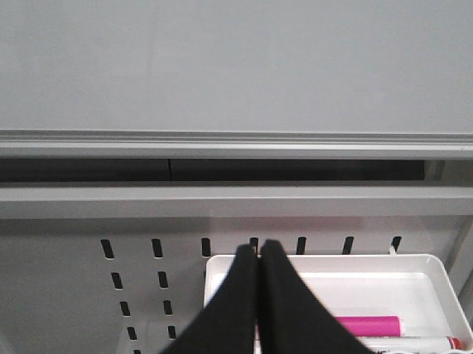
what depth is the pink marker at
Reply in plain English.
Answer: The picture puts the pink marker at a depth of 31.1 centimetres.
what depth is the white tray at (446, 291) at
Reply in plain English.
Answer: The picture puts the white tray at a depth of 33.5 centimetres.
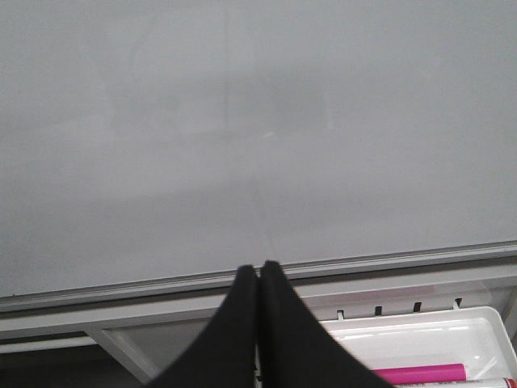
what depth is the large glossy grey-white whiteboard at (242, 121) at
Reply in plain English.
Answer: The picture puts the large glossy grey-white whiteboard at (242, 121) at a depth of 25.2 centimetres.
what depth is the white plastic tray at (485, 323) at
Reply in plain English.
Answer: The picture puts the white plastic tray at (485, 323) at a depth of 41.5 centimetres.
